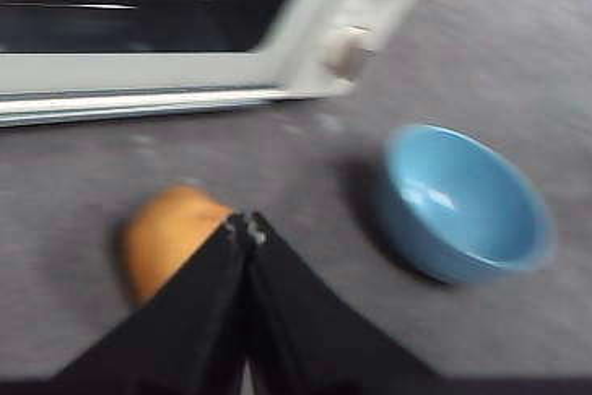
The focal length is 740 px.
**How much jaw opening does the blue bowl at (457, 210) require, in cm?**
Roughly 12.0 cm.

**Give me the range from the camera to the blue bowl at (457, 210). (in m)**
Estimated at 0.542 m.

